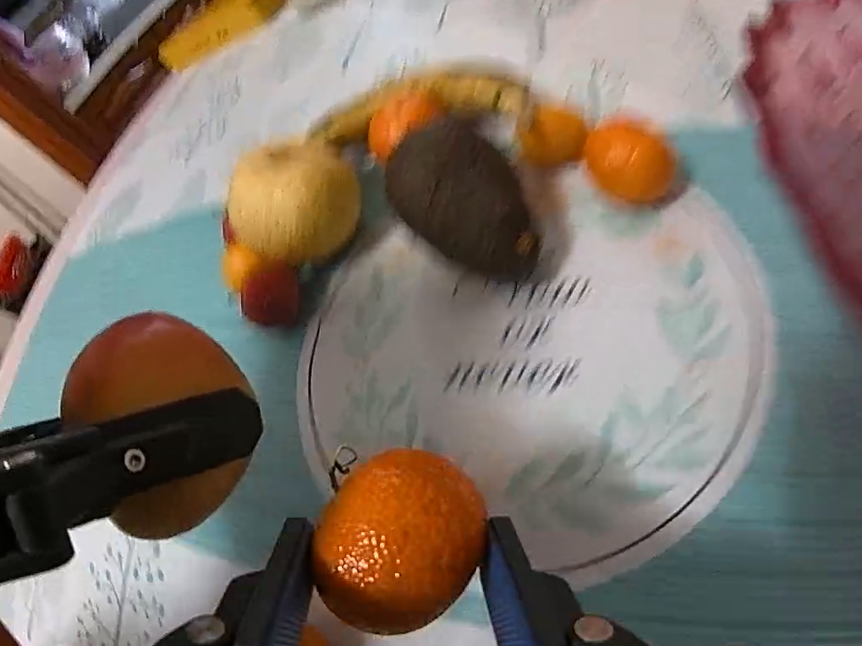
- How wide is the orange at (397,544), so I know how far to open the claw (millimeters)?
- 34 millimeters, roughly.
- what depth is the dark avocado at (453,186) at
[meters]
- Close to 0.181 meters.
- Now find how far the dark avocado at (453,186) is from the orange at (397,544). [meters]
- About 0.137 meters apart.
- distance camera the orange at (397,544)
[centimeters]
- Around 9.9 centimeters.
